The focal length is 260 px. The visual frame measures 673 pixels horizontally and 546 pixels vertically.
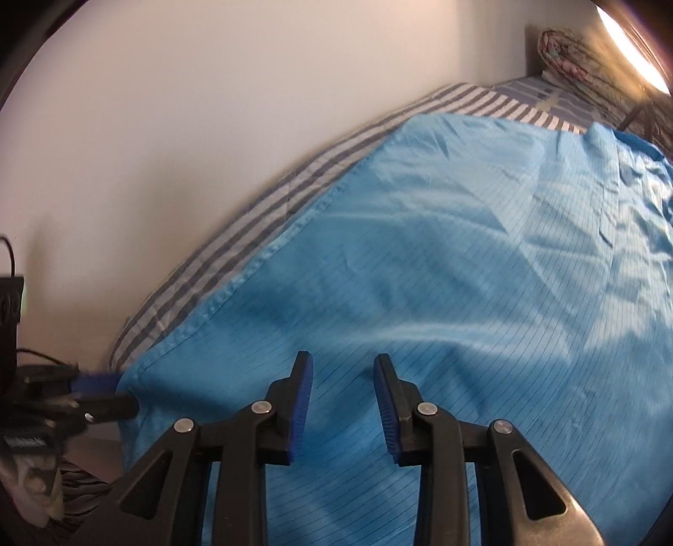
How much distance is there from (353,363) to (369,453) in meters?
0.051

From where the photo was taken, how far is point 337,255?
171mm

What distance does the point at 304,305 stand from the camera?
0.158 meters

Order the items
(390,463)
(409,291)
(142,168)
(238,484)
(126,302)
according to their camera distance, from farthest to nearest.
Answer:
(126,302)
(142,168)
(409,291)
(390,463)
(238,484)

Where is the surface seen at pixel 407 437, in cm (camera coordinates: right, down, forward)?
(2.2, 4.6, 6.8)

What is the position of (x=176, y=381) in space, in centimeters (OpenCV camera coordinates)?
(-10.8, 6.3, 14.2)

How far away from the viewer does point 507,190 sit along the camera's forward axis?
0.177 metres

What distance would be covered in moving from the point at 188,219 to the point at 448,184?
27.6 cm

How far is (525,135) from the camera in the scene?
224 millimetres

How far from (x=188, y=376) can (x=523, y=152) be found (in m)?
0.383

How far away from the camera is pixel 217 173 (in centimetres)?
25.0

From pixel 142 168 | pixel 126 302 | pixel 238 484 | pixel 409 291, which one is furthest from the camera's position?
pixel 126 302

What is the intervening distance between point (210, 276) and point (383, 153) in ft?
0.662

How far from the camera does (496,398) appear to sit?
0.107 metres

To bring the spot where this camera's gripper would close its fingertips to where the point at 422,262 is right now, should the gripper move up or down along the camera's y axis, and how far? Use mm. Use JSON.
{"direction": "up", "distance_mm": 54}

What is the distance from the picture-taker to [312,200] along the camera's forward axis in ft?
0.681

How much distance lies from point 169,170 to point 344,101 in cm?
24.1

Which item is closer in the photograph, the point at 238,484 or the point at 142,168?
the point at 238,484

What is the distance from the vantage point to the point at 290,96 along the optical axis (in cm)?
23.8

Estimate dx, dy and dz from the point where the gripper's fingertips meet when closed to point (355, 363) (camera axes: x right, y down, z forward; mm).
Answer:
(9, 4, 7)

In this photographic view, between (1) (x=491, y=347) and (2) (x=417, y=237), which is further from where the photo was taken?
(2) (x=417, y=237)

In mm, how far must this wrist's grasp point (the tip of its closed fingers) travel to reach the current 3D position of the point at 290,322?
42

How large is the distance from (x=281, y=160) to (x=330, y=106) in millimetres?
101

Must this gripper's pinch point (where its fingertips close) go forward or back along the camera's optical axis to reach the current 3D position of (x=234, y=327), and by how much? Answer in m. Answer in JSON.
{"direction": "forward", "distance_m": 0.031}

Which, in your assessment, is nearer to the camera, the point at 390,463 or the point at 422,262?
the point at 390,463

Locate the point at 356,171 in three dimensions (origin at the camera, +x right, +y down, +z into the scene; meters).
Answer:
(0.018, -0.107, 0.217)

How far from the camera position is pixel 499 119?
0.250 meters
